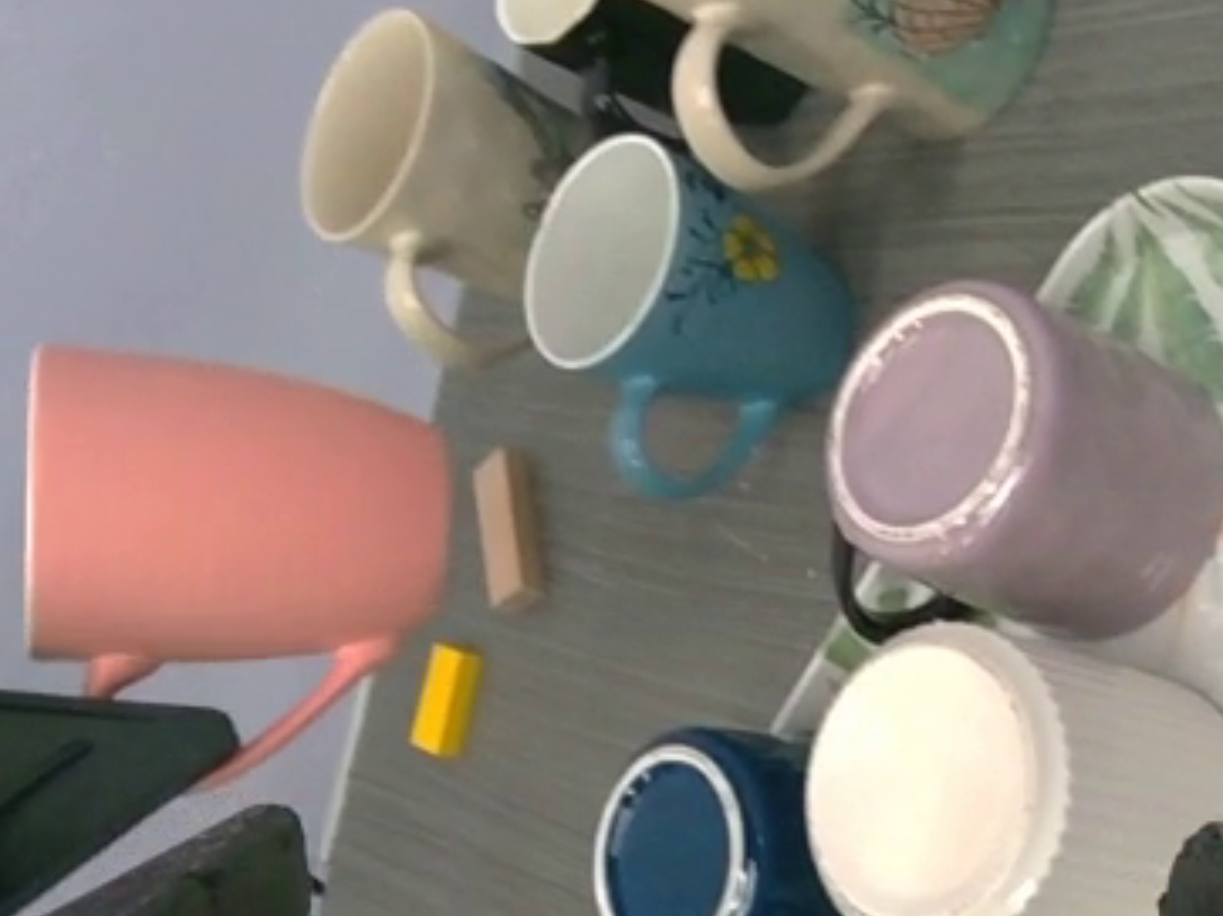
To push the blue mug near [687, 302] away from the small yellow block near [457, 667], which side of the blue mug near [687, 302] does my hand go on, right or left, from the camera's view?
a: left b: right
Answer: a
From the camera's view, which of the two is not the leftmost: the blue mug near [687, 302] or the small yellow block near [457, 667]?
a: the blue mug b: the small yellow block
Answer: a
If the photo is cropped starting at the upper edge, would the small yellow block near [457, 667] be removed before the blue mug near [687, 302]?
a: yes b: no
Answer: b
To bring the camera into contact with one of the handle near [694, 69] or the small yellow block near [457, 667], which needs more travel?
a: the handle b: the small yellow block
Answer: b
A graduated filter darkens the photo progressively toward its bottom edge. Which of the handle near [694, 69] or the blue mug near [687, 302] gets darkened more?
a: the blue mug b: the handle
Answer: a
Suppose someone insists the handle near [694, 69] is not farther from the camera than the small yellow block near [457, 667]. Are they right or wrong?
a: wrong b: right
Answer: b
